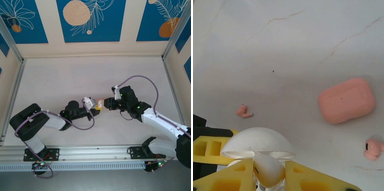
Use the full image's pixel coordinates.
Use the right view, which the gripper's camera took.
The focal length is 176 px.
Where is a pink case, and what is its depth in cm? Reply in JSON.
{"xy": [346, 100], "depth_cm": 19.6}
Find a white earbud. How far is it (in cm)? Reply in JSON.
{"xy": [269, 171], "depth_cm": 8.0}
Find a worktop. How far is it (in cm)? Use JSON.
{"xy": [304, 40], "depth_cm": 27.7}
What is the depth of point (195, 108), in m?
0.419
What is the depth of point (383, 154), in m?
0.180
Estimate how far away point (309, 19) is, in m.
0.283
